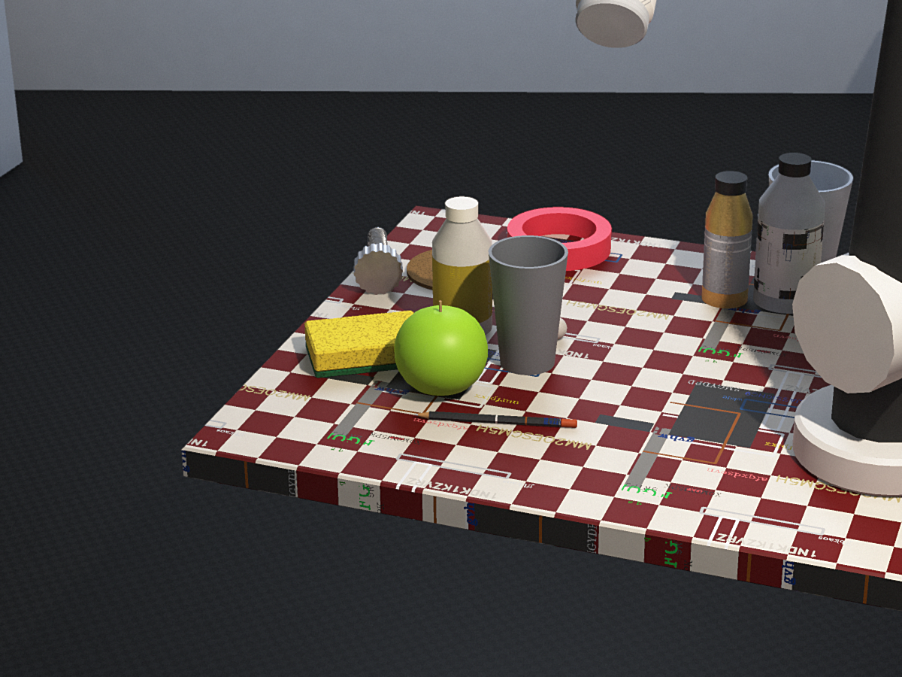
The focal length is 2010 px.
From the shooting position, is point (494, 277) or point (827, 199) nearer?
point (494, 277)

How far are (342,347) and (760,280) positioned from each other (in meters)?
0.416

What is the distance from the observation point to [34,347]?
3378 mm

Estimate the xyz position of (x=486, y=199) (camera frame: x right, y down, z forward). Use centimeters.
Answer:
(7.0, -27.1, 392.4)

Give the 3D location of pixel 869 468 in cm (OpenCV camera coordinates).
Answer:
(33.5, 10.4, 160.9)

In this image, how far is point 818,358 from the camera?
162.0cm

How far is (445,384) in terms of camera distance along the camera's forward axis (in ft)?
5.736

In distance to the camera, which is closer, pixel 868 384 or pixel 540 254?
pixel 868 384

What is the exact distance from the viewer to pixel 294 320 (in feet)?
11.354

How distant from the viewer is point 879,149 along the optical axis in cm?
152.6

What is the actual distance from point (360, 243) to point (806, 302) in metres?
2.185

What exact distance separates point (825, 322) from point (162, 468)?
1.608 meters

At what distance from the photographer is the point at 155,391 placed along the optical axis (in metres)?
3.235

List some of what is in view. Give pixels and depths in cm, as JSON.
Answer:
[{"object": "sponge", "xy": [353, 344], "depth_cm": 181.5}, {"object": "bottle", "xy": [463, 262], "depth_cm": 184.3}]

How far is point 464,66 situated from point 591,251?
2.491 meters

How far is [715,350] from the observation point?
1855 millimetres

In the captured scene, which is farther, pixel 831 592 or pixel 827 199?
pixel 827 199

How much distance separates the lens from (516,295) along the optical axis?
1772mm
